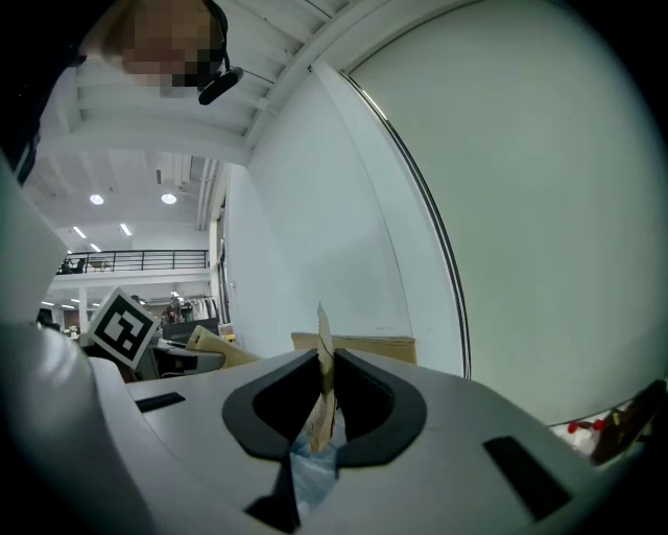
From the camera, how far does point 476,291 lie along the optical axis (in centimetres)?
37.4

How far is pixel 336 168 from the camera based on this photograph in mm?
579

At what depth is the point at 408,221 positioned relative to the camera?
0.36 m

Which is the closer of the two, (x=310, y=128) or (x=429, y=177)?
(x=429, y=177)

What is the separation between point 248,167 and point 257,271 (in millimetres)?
1182

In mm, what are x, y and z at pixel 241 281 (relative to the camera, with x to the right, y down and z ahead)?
(-1000, 131, 1589)

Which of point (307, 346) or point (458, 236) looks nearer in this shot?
point (458, 236)

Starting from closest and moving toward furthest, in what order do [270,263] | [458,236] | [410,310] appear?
1. [410,310]
2. [458,236]
3. [270,263]

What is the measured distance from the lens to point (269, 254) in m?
1.02

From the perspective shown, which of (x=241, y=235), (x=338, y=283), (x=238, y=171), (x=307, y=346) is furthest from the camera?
(x=238, y=171)

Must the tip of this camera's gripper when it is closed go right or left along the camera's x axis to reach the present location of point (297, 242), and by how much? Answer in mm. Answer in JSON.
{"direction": "left", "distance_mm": 166}

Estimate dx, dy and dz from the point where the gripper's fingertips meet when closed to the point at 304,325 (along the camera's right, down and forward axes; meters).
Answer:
(-0.134, 0.224, 0.644)

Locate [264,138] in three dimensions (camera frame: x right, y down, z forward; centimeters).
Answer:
(-66.2, -127.9, 120.1)

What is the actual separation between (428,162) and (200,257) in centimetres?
580.1

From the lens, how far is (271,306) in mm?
1021

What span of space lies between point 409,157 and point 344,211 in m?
0.34

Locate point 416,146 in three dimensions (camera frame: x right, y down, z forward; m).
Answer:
(0.323, -0.471, 0.470)

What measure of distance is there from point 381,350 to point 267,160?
1.49m

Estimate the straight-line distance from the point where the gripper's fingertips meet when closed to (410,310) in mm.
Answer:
329

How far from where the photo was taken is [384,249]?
17.45 inches

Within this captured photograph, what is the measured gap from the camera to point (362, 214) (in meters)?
0.50

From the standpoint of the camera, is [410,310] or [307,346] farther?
[307,346]

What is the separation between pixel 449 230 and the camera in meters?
0.43

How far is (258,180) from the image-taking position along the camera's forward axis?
120.8 centimetres

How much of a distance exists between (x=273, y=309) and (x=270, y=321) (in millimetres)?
117

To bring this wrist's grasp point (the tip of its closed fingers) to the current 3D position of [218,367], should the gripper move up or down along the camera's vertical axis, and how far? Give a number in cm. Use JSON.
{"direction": "down", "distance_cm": 9.5}

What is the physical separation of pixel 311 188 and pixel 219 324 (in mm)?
1370
